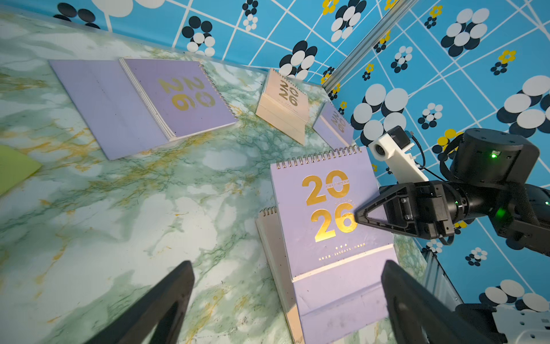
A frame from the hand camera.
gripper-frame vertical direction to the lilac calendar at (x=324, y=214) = Down.
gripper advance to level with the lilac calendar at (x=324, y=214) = 13.8 cm.
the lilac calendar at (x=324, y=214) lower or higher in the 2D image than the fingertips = Higher.
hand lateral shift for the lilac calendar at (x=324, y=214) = Right 5.4 cm.
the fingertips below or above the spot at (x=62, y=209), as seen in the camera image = Below.
